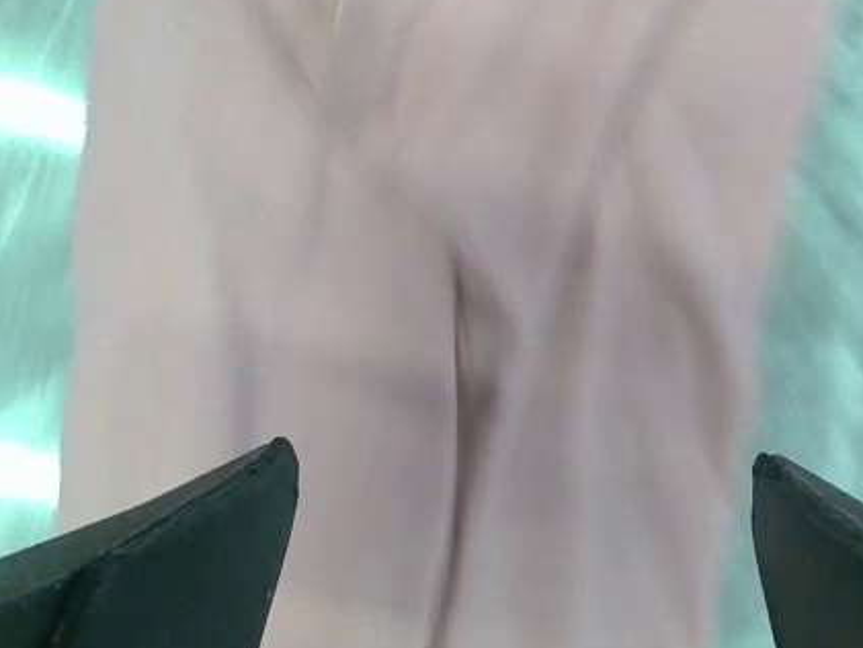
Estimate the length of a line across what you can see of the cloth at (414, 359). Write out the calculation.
Physical size ≈ 22.3 cm
Endpoints: (77, 339), (755, 380)
Size in pixels = √((755 - 77)² + (380 - 339)²) = 679 px
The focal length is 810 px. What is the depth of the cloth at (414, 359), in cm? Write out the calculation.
Depth = focal length × physical size / size in pixels = 810 × 22.3 / 679 = 26.6 cm
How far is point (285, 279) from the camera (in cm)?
24.3
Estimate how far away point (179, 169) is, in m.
0.23
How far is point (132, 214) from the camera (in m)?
0.23
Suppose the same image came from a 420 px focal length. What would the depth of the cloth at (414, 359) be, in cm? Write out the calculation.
Depth = focal length × physical size / size in pixels = 420 × 22.3 / 679 = 13.8 cm
